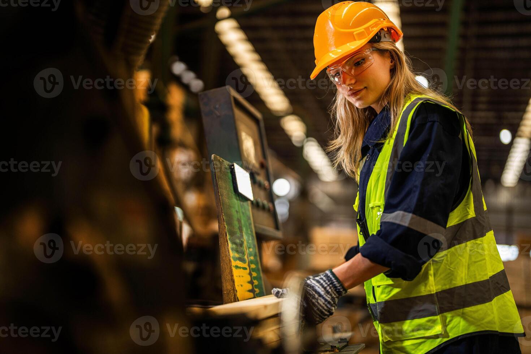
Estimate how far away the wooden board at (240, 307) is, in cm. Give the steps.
Edge pixels: (189, 312), (281, 301)
Physical size ≈ 34.2 cm
Size in the image = √((281 - 189)² + (312 - 301)²) = 93 px
Focal length ≈ 460 px
Depth = focal length · physical size / size in the image = 460 · 34.2 / 93 = 169.2 cm
